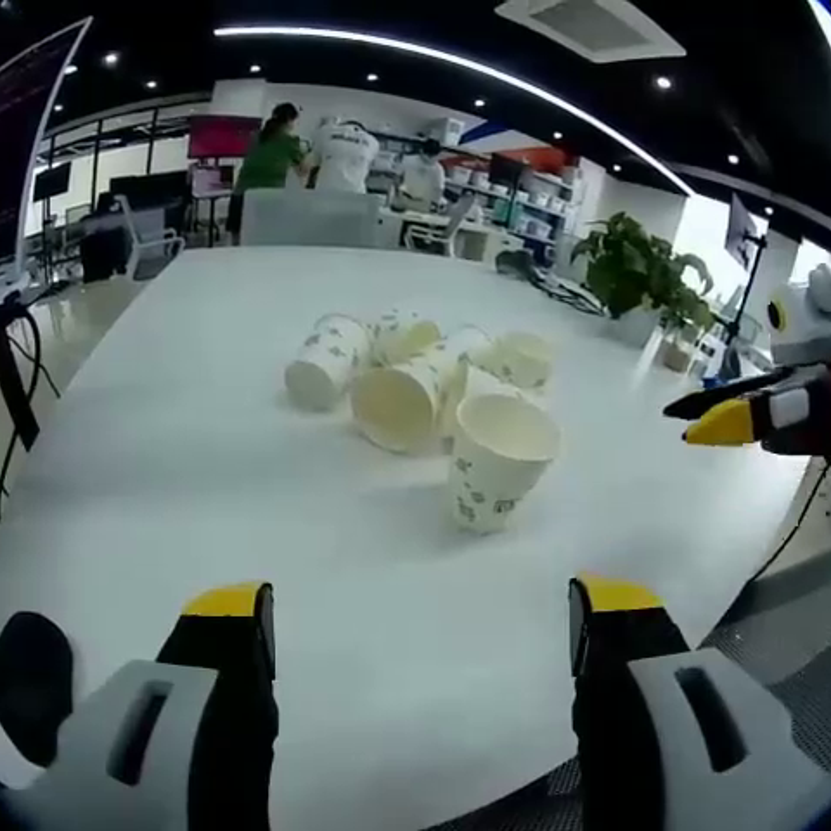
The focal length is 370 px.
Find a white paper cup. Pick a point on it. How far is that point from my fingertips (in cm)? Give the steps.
Where the fingertips would meet: at (412, 554), depth ≈ 12.4 cm
White paper cup: at (520, 355), depth ≈ 34.5 cm
Ahead = object depth - fingertip depth = 34.5 - 12.4 = 22.1 cm
Right of the fingertips ≈ 10.1 cm
Down from the fingertips ≈ -10.6 cm
Distance = √(ahead² + right² + down²) = √(22.1² + 10.1² + (-10.6)²) = 26.5 cm
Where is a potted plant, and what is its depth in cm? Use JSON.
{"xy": [636, 272], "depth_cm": 67.0}
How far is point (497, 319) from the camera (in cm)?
68.2
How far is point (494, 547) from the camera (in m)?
0.250
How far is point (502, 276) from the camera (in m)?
1.084
